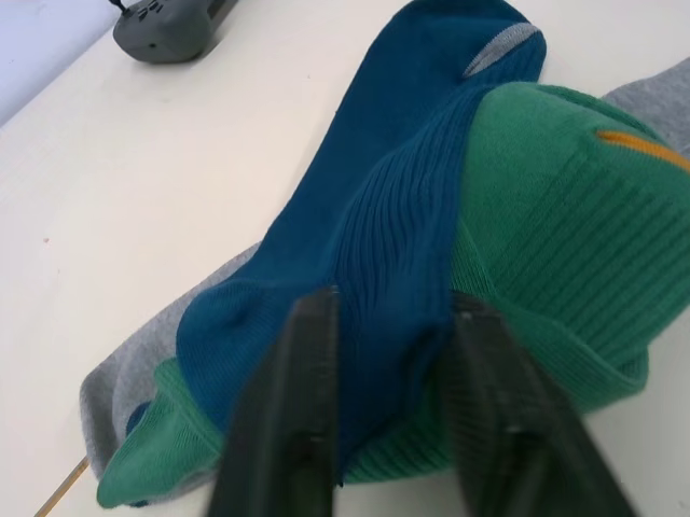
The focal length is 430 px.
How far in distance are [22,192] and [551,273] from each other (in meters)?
0.448

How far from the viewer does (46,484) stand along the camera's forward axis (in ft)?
0.630

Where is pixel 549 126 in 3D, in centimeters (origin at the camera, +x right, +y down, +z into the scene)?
(4.8, -3.1, 10.0)

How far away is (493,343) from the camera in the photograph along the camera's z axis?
0.225 ft

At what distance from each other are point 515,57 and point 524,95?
8.5cm

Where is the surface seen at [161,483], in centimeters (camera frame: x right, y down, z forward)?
(-5.6, 6.9, 12.9)

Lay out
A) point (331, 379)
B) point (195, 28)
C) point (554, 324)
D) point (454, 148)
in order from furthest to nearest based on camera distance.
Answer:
1. point (195, 28)
2. point (454, 148)
3. point (554, 324)
4. point (331, 379)

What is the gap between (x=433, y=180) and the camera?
0.368 ft

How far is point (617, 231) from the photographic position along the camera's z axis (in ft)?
0.280

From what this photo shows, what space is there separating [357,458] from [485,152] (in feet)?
0.258

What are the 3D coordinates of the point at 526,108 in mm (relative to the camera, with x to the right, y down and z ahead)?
(47, -39, 108)

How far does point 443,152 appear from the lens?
11.6 cm

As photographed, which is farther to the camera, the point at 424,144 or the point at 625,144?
the point at 424,144

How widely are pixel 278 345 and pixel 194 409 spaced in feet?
0.210

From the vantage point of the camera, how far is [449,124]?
12.3 centimetres

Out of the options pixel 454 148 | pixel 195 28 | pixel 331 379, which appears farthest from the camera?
pixel 195 28

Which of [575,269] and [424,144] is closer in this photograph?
[575,269]

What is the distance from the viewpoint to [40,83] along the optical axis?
439 mm

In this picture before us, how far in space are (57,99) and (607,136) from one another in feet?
1.810

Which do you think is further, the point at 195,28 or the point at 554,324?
the point at 195,28

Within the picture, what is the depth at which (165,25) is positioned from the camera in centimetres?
33.0

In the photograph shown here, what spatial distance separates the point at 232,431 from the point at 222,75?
333mm

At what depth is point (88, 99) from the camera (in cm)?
42.9
